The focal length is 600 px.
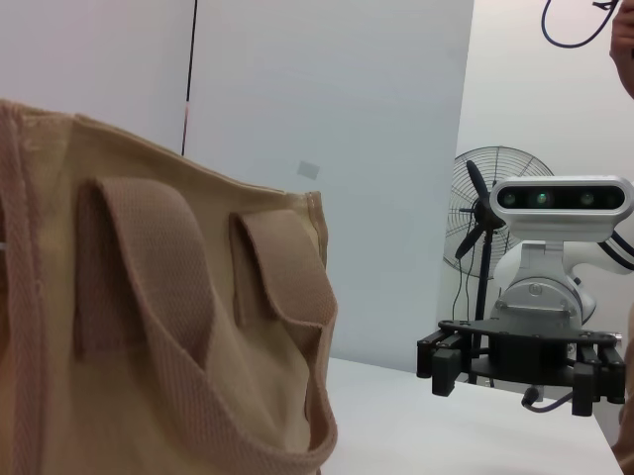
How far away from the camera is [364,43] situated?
86.9cm

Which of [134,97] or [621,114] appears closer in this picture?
[134,97]

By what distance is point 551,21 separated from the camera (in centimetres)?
225.6

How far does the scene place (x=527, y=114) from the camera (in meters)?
2.345

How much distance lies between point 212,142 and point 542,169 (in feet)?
5.867

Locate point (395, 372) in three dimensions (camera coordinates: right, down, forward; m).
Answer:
(0.119, 0.186, 0.846)

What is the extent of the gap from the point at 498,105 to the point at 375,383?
6.093 ft

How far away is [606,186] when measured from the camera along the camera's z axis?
1.178ft

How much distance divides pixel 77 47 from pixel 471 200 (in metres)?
2.134

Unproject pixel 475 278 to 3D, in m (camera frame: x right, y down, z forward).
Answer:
(0.731, 0.171, 2.691)

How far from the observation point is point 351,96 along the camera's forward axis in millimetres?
876

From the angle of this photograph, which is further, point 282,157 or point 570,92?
point 570,92

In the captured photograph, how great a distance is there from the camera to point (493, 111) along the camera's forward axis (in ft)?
7.786

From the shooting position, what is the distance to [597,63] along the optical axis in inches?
89.88

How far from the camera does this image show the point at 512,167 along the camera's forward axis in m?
2.401

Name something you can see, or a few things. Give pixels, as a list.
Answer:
- fan (485, 218)

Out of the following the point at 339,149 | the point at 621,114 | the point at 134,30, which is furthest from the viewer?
the point at 621,114

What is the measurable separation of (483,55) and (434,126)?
1.700 meters
